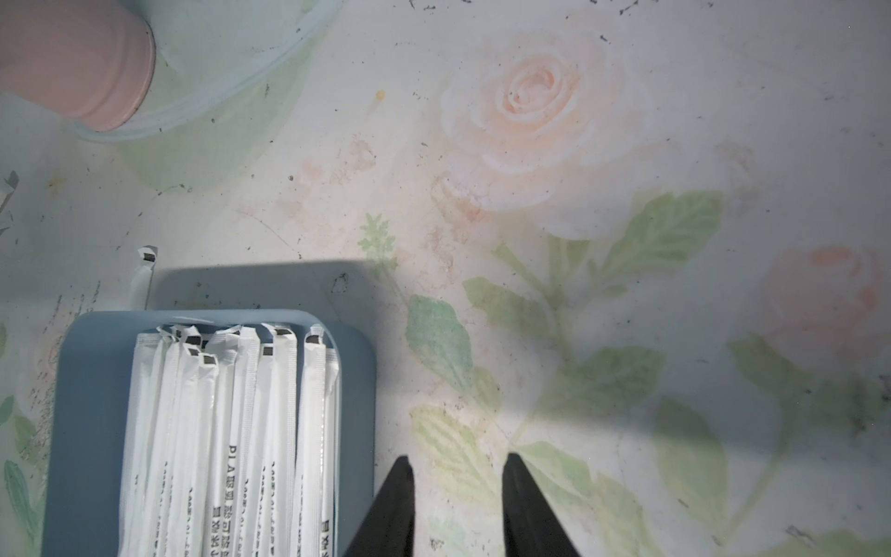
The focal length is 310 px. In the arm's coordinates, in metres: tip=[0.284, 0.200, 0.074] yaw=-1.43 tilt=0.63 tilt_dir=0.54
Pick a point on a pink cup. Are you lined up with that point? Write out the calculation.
Pink cup: pixel (75, 47)
Where the gripper would land, going straight down: (486, 411)
Error right in the picture ≈ -0.264 m
Error up in the picture ≈ 0.206 m
Picture right, in the arm's axes = (cos(yaw), sin(yaw)) = (cos(-1.43), sin(-1.43)) = (0.140, -0.990)
Picture up, in the arm's axes = (-sin(yaw), cos(yaw)) = (0.990, 0.140)
Move = error right × picture right + error up × picture up = -0.264 × (0.140, -0.990) + 0.206 × (0.990, 0.140) = (0.167, 0.290) m
Goal = tip + move = (0.284, 0.200) + (0.167, 0.290) = (0.451, 0.490) m
Length of the move = √(0.167² + 0.290²) = 0.335 m
Lined up (within 0.02 m)? 0.335 ≥ 0.02, so no
